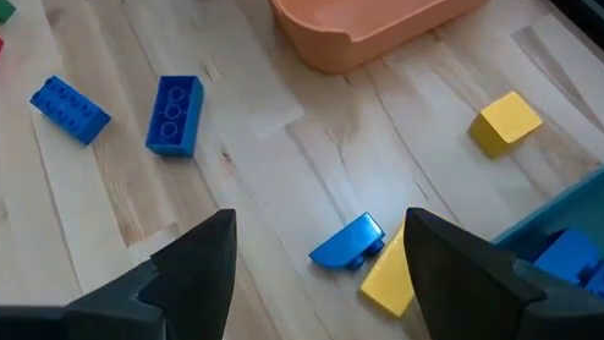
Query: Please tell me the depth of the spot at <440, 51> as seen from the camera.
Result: 33.3 cm or so.
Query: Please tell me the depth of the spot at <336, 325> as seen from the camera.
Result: 27.4 cm or so.
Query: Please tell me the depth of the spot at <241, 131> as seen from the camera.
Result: 32.7 cm or so.
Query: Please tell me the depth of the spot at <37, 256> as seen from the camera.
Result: 30.8 cm or so.
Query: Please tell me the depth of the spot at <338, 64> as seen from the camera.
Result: 30.9 cm or so.
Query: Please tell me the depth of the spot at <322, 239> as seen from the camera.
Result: 29.3 cm or so.
